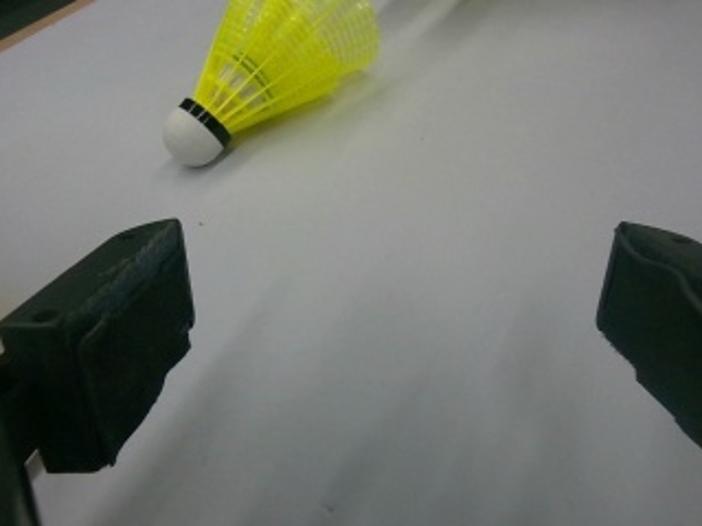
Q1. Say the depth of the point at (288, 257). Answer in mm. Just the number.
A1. 179

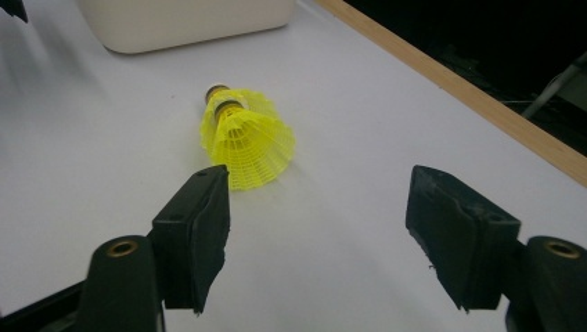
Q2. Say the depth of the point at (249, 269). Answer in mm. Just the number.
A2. 199

